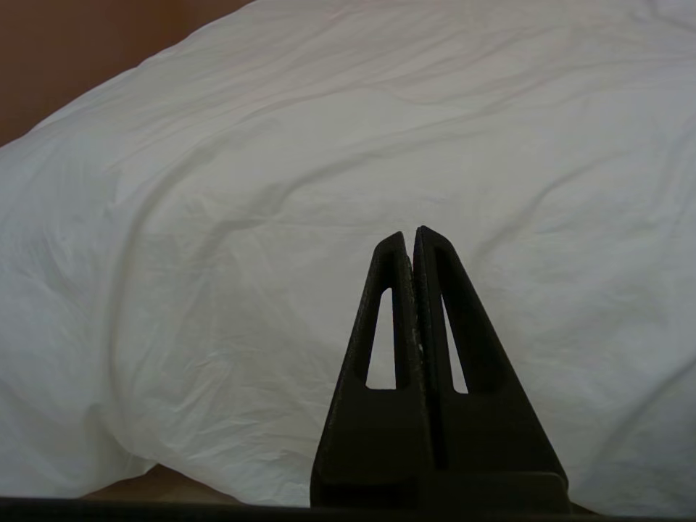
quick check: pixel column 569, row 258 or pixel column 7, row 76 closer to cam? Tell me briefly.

Pixel column 569, row 258 is closer to the camera.

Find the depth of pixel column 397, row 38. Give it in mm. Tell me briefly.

Roughly 790 mm.

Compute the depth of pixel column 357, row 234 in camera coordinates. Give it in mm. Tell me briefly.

Somewhere near 442 mm.

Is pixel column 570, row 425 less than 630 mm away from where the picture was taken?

Yes.

